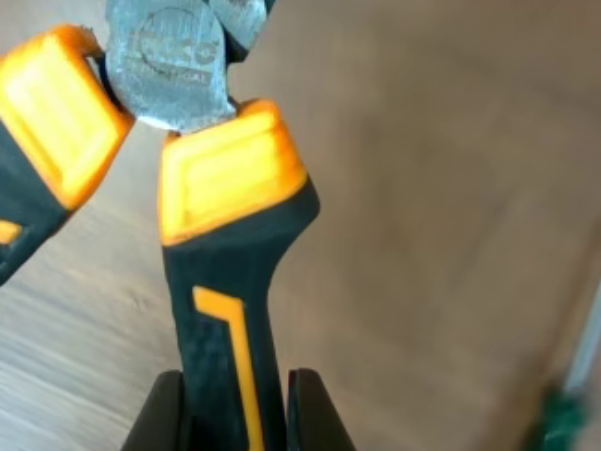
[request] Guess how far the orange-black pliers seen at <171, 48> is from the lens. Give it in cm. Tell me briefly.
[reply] It's roughly 7.5 centimetres from the lens.
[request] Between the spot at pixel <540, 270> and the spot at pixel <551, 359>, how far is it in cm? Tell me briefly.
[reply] Looks like 3.1 centimetres.
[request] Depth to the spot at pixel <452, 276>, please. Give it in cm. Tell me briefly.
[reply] It's 21.3 centimetres away.
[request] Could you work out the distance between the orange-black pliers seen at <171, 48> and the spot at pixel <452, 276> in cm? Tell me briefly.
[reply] About 15.9 centimetres, straight-line.
